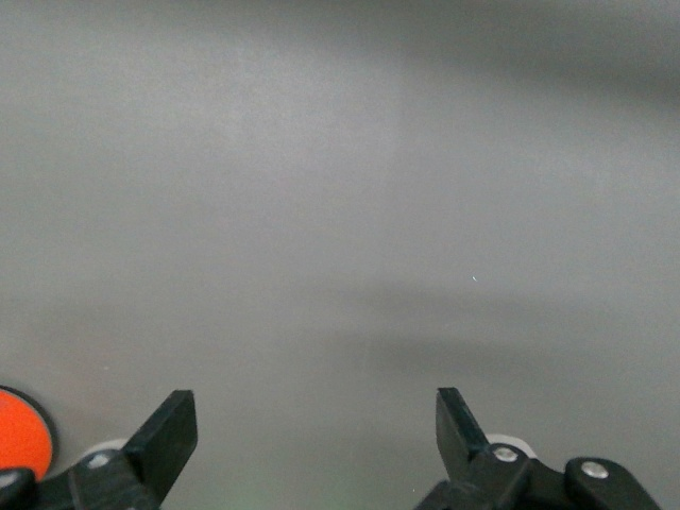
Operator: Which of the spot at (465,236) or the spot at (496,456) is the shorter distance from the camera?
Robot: The spot at (496,456).
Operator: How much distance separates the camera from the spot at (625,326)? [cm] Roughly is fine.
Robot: 59 centimetres.
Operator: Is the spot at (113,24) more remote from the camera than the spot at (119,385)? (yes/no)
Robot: No.
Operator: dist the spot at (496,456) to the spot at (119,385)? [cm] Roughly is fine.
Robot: 64 centimetres.
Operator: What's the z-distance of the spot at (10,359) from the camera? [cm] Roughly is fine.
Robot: 60 centimetres.
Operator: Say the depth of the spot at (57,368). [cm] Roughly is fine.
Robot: 60 centimetres.
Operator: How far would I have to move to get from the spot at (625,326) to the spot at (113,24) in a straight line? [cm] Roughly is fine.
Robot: 81 centimetres.
